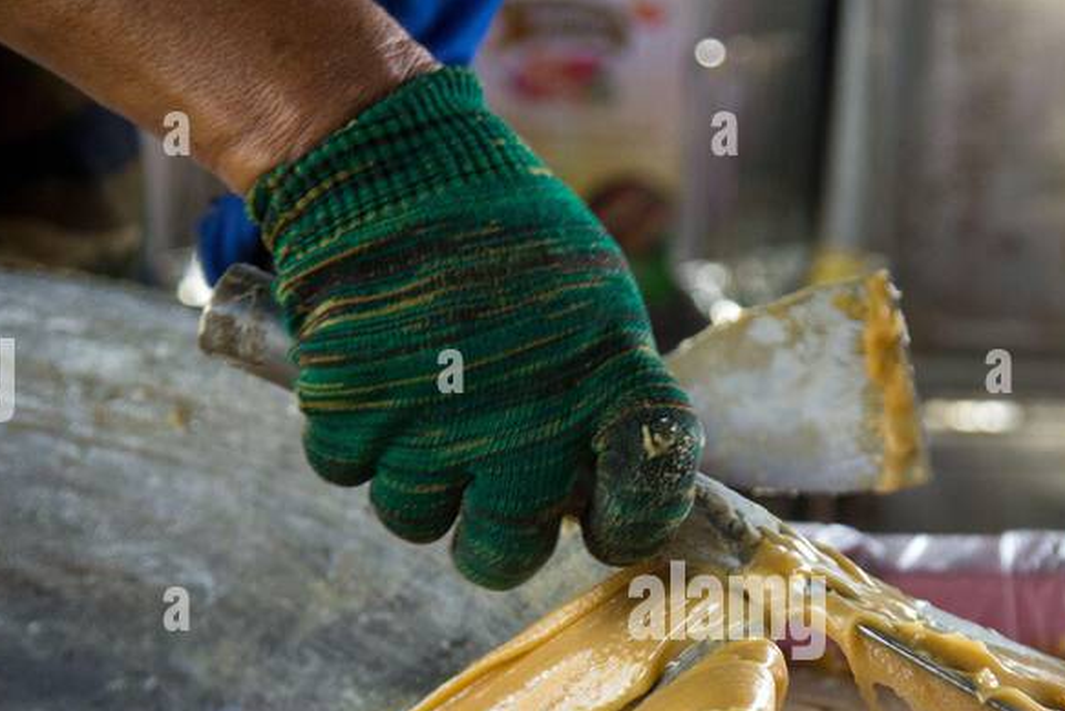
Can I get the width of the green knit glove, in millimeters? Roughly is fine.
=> 112
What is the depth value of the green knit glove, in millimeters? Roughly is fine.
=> 1001
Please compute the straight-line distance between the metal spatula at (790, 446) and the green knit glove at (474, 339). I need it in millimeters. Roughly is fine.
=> 125
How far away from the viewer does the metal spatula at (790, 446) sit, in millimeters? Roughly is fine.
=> 1073
